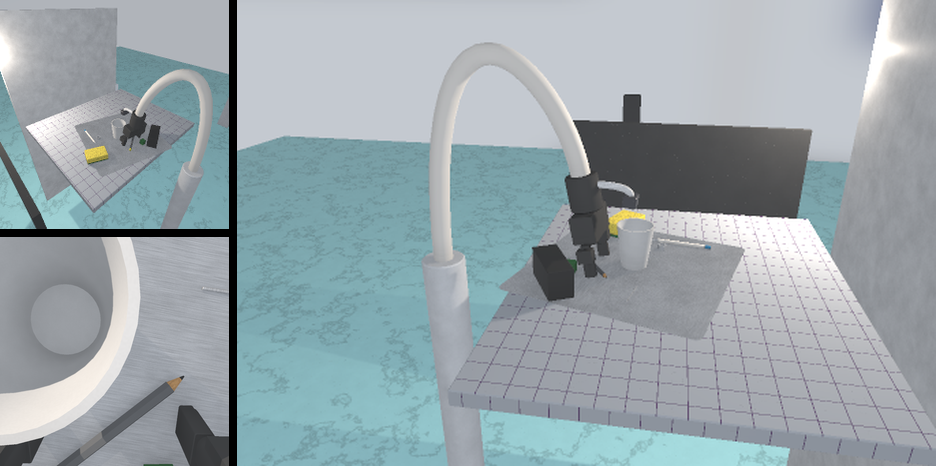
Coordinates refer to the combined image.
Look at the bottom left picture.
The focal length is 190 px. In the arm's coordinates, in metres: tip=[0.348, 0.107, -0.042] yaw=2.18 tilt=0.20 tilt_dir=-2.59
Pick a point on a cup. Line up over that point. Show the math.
Cup: at (62, 328)
Going straight down, the gripper lands at: (111, 415)
Offset right in the picture: about -0.037 m
Offset up in the picture: about 0.065 m
Picture right, in the arm's axes = (cos(yaw), sin(yaw)) = (cos(2.18), sin(2.18)) = (-0.572, 0.820)
Picture up, in the arm's axes = (-sin(yaw), cos(yaw)) = (-0.820, -0.572)
Move = offset right * picture right + offset up * picture up = -0.037 * (-0.572, 0.820) + 0.065 * (-0.820, -0.572) = (-0.032, -0.068) m
Target = tip + move = (0.348, 0.107) + (-0.032, -0.068) = (0.316, 0.039) m
Distance to move = sqrt((-0.032)^2 + (-0.068)^2) = 0.075 m
Already lined up (within 0.02 m)? 0.075 >= 0.02, so no
